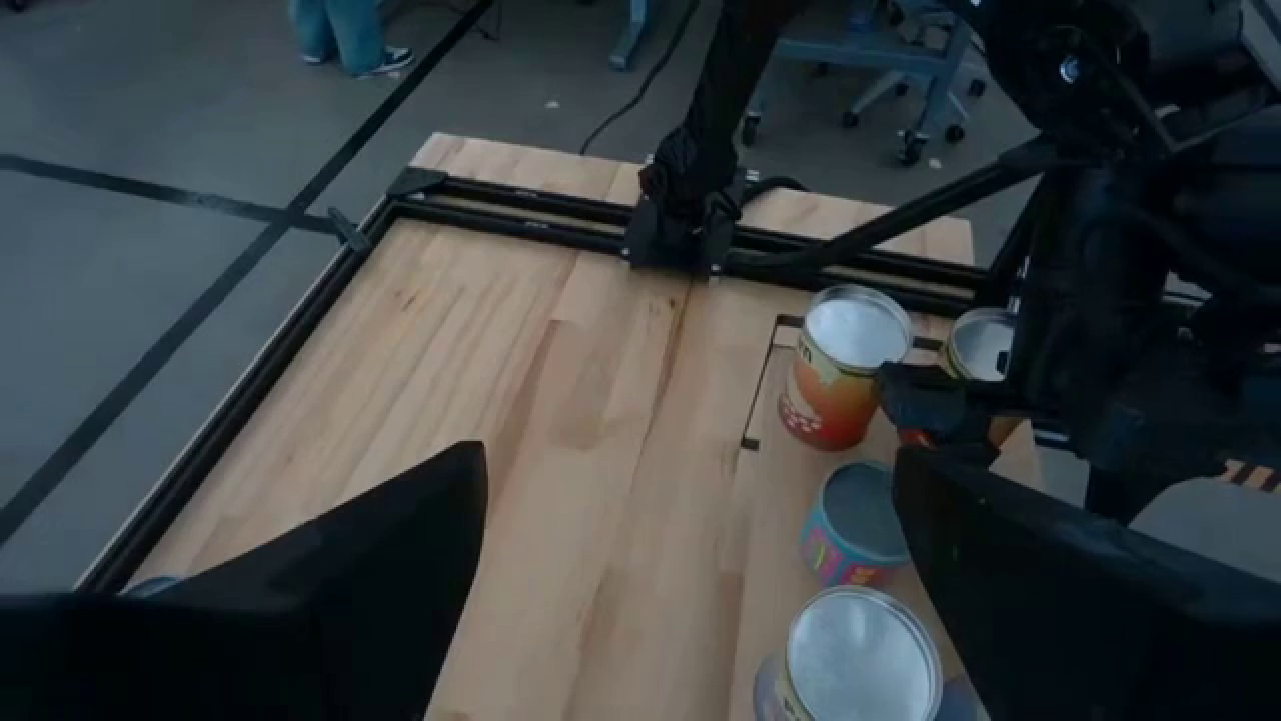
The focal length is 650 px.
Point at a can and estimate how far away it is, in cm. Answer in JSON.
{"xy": [855, 331], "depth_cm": 41.2}
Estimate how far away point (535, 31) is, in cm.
307.4
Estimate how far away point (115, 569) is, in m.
0.535
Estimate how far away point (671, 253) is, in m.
0.779
